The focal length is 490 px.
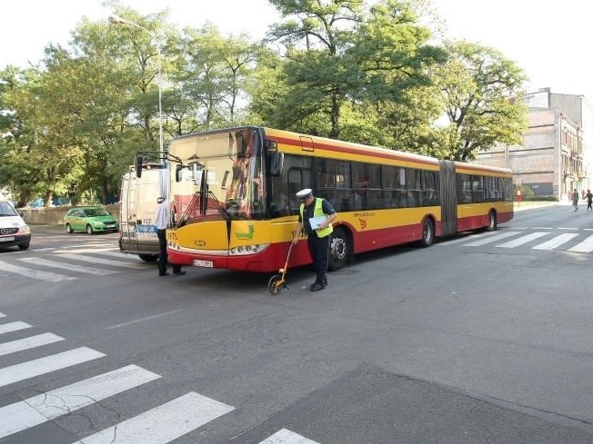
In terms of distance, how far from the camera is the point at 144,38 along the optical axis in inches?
1258

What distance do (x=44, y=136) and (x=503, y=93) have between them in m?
35.2

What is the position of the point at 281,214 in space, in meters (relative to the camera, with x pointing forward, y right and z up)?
(8.90, -0.27, 0.13)

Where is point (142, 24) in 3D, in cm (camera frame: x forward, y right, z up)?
(3233, -1008, 1294)

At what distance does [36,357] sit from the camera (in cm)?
539

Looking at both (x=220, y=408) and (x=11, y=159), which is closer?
(x=220, y=408)

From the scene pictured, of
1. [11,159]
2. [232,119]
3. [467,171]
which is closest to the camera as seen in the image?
[467,171]

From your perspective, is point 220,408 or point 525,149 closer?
point 220,408

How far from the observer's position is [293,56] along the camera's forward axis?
24916 mm

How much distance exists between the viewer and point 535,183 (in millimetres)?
69425

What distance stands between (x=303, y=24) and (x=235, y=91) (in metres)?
6.34

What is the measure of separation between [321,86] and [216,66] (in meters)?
10.0

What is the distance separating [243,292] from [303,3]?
18.6 m

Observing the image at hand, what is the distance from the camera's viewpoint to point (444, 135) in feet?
115

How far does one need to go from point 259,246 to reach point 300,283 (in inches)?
50.3

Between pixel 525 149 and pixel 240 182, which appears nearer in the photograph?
pixel 240 182

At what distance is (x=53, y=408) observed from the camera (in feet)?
13.2

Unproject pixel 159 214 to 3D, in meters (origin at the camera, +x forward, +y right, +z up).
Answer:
(10.74, -2.98, 0.16)

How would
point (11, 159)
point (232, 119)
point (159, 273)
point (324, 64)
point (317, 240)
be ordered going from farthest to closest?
point (11, 159), point (232, 119), point (324, 64), point (159, 273), point (317, 240)

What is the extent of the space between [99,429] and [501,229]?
19739 mm

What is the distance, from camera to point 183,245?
31.0ft

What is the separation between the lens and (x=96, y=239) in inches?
943

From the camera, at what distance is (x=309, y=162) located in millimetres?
9849
